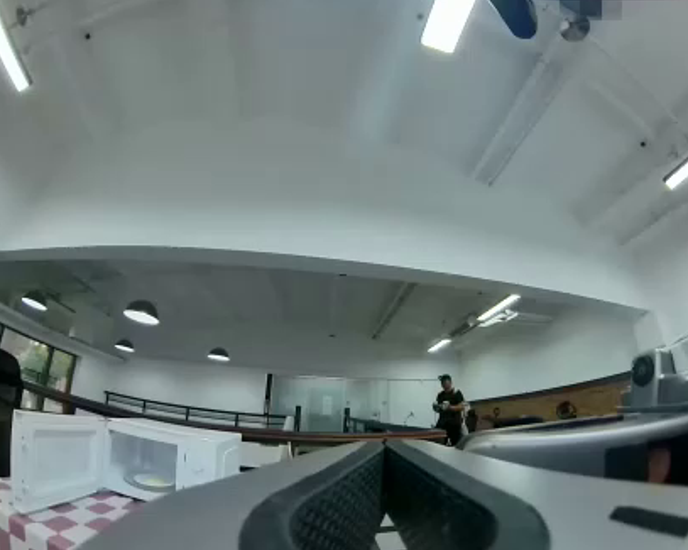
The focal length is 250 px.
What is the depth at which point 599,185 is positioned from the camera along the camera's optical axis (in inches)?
86.80

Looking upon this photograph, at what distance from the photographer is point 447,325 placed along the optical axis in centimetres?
529.5

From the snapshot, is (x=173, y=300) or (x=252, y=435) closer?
(x=252, y=435)

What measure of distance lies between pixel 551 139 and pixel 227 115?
3339mm

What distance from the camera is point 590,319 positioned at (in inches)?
120.81

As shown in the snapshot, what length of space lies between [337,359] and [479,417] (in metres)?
3.55

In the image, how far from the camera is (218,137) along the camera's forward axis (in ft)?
7.93

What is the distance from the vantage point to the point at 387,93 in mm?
2138

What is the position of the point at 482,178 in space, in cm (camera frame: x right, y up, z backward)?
(141.4, 105.3, -240.2)

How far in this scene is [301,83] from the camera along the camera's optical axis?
2181 millimetres

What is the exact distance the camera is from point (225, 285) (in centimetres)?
460.8

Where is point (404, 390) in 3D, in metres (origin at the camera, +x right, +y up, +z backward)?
(1.426, -2.744, -5.567)

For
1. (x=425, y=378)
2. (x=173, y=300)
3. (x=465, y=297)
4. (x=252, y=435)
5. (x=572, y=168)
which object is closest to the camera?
(x=252, y=435)

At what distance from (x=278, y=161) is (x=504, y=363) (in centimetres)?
545.2

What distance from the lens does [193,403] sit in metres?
4.83

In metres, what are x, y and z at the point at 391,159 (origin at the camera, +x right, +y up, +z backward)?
(0.444, 1.147, -2.431)

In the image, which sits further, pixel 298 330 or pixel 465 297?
pixel 298 330

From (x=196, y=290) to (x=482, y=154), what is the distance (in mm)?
5181

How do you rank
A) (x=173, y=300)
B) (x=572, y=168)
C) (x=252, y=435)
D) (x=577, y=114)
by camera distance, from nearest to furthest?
(x=252, y=435)
(x=577, y=114)
(x=572, y=168)
(x=173, y=300)

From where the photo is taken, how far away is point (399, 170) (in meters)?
2.38

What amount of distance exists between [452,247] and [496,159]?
3.627ft

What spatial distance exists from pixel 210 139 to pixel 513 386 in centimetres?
622.7

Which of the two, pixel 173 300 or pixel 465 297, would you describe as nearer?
pixel 465 297
